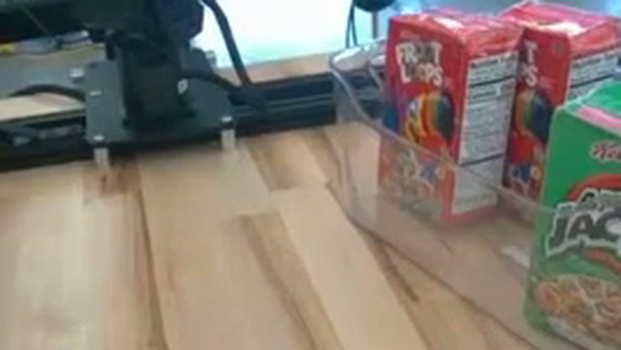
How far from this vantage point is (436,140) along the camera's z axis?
1.640ft

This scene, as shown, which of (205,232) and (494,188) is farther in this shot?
(205,232)

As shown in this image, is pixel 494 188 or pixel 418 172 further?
pixel 418 172

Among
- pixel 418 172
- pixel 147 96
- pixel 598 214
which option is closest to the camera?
pixel 598 214

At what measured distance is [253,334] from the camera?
0.42 metres

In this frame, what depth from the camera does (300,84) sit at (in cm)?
70.8

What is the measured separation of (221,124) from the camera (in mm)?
630

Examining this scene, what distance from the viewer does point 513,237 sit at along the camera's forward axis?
1.403 feet

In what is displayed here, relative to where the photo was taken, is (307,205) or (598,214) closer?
(598,214)

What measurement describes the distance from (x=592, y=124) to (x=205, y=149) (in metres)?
0.34

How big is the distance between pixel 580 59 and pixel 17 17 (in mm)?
680

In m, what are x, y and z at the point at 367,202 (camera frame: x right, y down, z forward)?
(0.034, 0.019, 0.516)

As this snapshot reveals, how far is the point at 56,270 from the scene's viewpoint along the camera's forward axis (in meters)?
0.48

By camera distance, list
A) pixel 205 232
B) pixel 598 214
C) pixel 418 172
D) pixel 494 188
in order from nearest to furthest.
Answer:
pixel 598 214 → pixel 494 188 → pixel 418 172 → pixel 205 232

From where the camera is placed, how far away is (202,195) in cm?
56.4

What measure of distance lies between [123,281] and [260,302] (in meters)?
0.09

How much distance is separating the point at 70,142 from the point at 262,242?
0.22 meters

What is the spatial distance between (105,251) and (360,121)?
0.19 meters

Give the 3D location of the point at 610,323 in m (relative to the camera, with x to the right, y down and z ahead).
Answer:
(0.138, 0.071, 0.389)

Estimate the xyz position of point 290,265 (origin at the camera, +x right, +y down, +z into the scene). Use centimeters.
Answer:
(-1.4, 5.7, 48.3)

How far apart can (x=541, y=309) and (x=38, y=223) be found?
338 mm

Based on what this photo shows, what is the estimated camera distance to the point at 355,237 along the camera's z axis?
51.2 cm

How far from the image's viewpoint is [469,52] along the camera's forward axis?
1.524ft
